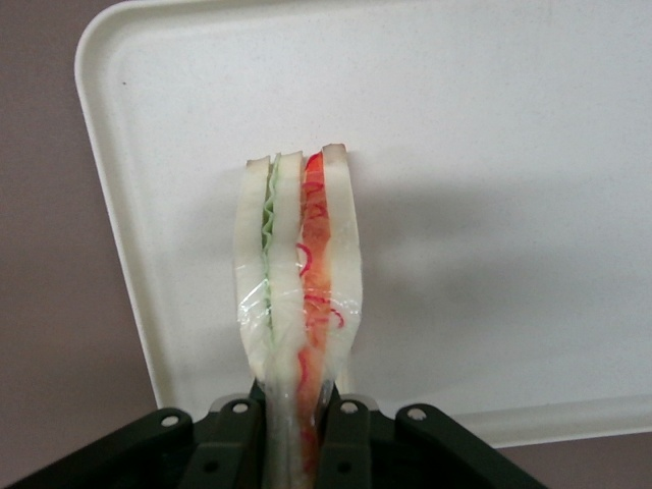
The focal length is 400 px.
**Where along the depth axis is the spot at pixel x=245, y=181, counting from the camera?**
185 mm

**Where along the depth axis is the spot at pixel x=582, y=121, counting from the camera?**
207 mm

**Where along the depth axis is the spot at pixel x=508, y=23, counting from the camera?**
194 mm

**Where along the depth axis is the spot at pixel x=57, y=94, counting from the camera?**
200 mm

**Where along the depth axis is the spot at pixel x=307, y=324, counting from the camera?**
138 mm

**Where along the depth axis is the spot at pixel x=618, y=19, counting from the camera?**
195 mm

